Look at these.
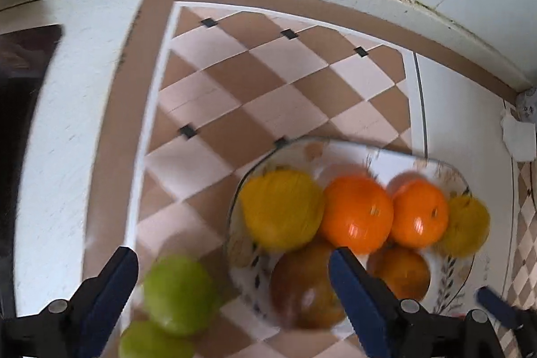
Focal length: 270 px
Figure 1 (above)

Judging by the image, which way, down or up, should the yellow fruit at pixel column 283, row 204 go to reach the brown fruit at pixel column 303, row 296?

Down.

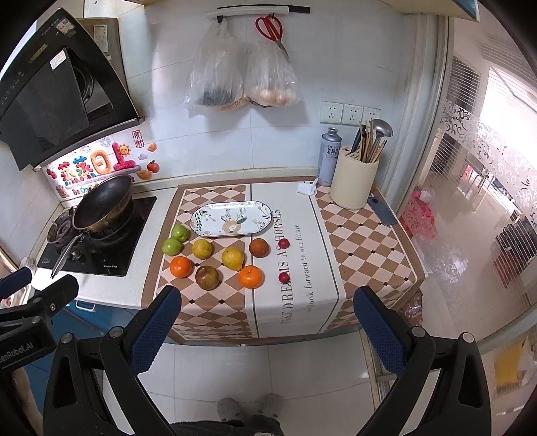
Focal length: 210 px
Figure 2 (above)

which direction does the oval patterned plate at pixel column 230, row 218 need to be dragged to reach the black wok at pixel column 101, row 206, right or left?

Left.

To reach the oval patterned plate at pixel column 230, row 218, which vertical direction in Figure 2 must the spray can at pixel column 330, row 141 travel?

Down.

